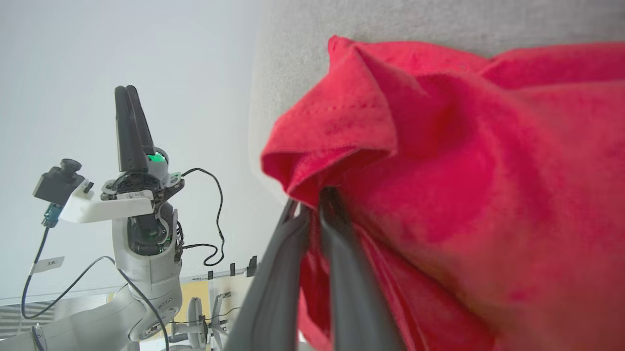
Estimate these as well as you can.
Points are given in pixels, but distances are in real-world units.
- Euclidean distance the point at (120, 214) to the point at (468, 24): 325 mm
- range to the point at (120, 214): 233 mm
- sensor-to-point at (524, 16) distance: 109 mm
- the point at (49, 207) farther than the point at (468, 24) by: 100 mm
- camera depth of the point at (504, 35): 117 mm
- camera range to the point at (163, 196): 272 mm
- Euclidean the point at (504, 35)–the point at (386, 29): 91 mm
